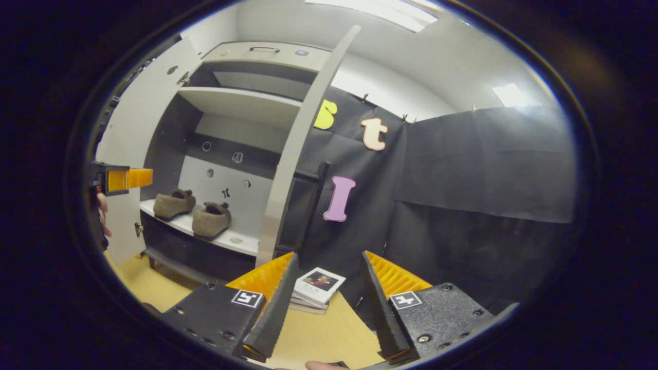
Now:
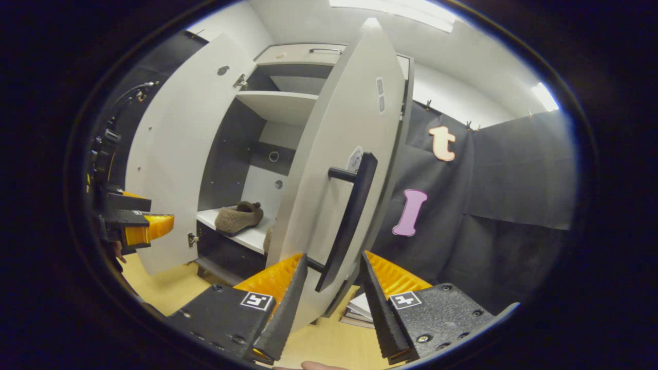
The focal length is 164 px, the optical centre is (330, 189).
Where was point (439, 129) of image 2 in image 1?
[371, 121]
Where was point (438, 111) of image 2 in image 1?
[374, 104]
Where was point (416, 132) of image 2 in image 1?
[348, 123]
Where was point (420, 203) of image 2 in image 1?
[348, 190]
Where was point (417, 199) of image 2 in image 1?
[346, 185]
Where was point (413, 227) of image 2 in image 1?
[343, 212]
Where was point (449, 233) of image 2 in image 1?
[382, 218]
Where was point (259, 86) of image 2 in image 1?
[201, 81]
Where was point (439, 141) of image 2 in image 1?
[370, 132]
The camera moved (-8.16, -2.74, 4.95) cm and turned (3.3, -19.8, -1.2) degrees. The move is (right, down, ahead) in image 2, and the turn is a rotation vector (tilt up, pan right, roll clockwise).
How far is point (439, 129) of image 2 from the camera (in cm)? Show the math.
Match in image 1: (371, 121)
Lens distortion: too large to triangulate
Depth by eye ≈ 83.8 cm
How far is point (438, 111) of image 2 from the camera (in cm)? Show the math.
Match in image 1: (374, 104)
Lens distortion: too large to triangulate
Depth by eye ≈ 84.6 cm
